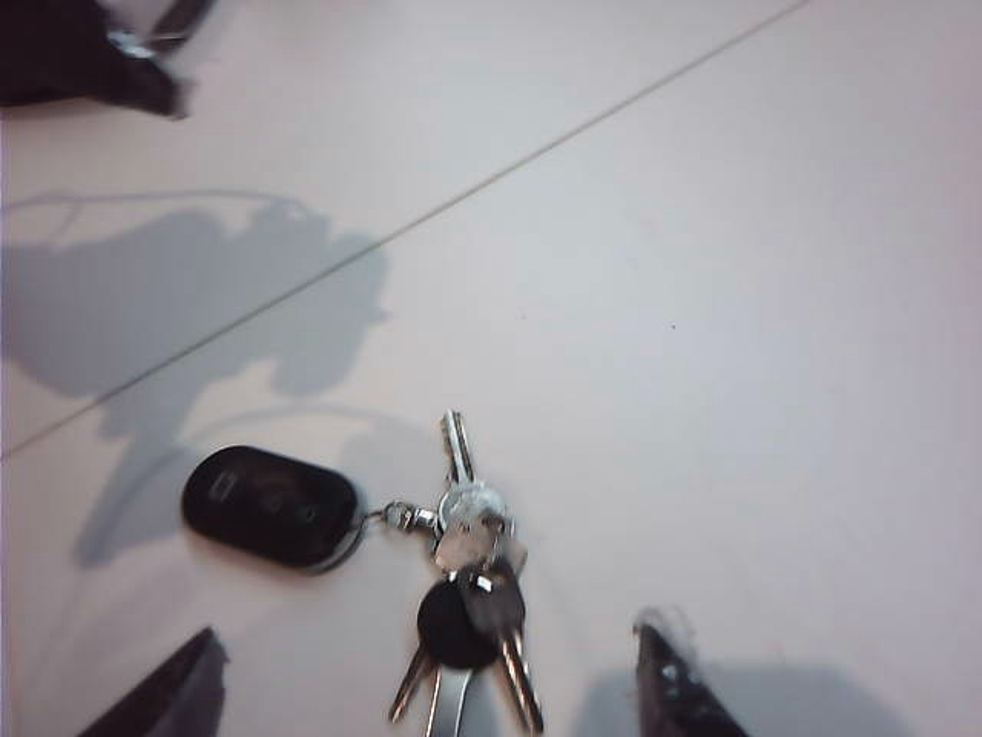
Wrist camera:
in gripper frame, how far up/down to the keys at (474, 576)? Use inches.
3.4 down
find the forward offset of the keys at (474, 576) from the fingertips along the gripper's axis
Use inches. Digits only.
3.4
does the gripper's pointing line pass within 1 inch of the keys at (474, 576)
no
